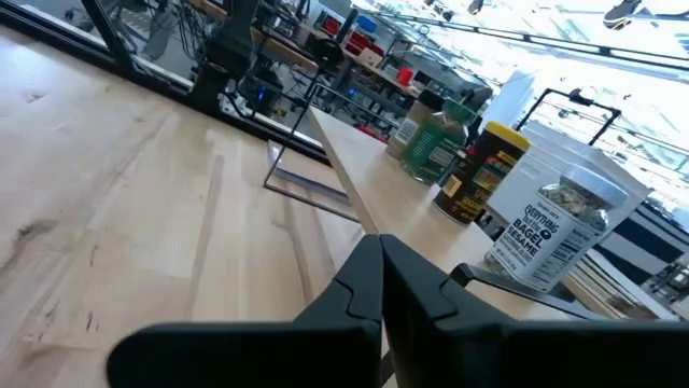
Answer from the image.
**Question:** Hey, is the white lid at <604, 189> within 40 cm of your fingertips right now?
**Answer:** yes

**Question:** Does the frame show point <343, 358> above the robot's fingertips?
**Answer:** no

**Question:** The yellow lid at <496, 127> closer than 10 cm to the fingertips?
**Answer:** no

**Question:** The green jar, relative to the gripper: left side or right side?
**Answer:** right

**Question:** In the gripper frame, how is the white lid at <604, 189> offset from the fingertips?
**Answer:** 18.2 cm to the right, then 3.2 cm down, then 14.4 cm forward

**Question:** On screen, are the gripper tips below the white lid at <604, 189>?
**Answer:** yes

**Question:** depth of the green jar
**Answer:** 44.1 cm

